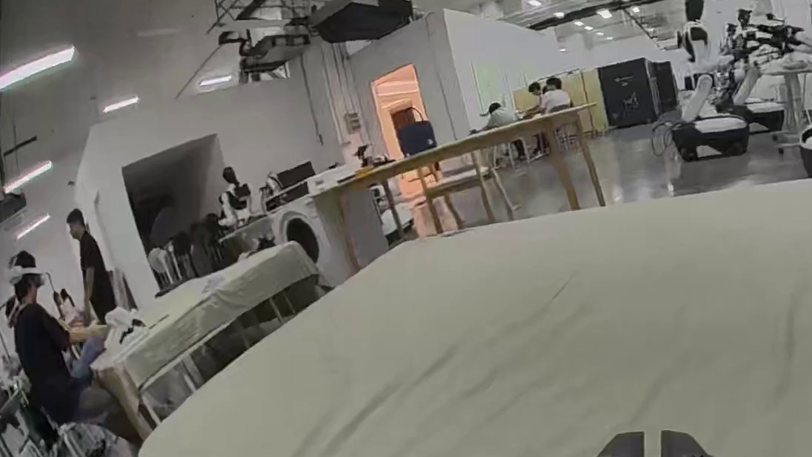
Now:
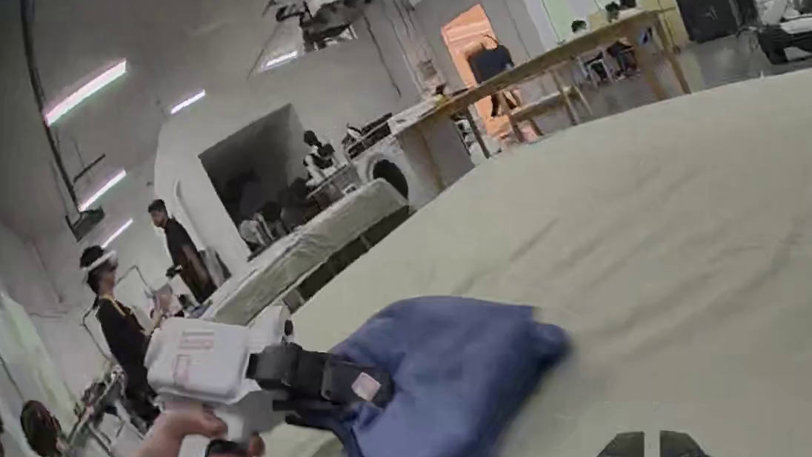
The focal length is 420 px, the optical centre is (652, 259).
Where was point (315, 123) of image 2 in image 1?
[237, 160]
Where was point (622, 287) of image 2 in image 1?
[516, 422]
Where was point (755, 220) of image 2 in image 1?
[629, 369]
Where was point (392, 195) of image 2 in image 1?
[304, 260]
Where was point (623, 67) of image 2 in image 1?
[541, 147]
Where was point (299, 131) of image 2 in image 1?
[220, 165]
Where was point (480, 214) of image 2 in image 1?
[392, 313]
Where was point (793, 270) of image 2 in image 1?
[652, 422]
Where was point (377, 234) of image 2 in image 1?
[288, 304]
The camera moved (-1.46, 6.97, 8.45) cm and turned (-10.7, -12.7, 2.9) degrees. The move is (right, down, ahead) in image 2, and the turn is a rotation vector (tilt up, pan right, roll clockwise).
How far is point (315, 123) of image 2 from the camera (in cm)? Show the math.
Same point in image 1: (237, 160)
Lens distortion: too large to triangulate
Estimated depth ≈ 533.4 cm
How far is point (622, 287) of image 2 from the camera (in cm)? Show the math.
Same point in image 1: (516, 422)
Lens distortion: too large to triangulate
Estimated depth ≈ 36.4 cm
